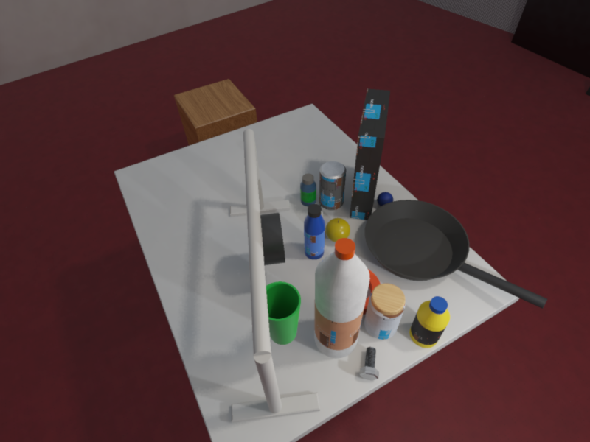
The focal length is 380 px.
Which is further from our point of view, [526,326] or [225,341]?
[526,326]

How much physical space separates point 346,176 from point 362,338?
495 mm

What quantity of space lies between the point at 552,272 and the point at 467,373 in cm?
69.9

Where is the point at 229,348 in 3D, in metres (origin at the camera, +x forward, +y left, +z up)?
(0.787, 0.134, -0.261)

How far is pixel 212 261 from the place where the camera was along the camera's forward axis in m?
0.934

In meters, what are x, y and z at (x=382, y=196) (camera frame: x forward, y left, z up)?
(1.003, -0.229, 0.065)

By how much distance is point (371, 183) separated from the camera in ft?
2.962

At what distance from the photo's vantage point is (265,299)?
1.867ft

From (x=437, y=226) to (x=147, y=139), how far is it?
2195mm

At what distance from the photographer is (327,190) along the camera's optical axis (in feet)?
3.193

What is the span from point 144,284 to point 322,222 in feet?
4.249

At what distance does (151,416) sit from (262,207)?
39.04 inches

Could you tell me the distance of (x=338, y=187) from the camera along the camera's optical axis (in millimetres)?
965

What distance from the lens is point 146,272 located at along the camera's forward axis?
187.8 centimetres

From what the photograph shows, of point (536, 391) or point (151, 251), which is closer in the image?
point (151, 251)

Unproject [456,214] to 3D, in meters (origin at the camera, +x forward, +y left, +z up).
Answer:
(2.054, -0.863, 0.034)

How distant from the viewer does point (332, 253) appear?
588mm

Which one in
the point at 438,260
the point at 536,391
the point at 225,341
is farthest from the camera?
the point at 536,391

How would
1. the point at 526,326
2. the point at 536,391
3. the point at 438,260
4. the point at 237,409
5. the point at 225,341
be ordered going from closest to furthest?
the point at 237,409 → the point at 225,341 → the point at 438,260 → the point at 536,391 → the point at 526,326

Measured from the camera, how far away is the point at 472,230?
6.487 ft

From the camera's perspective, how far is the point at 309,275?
2.942 ft

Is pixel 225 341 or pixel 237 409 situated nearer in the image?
pixel 237 409

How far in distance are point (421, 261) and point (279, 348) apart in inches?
15.28
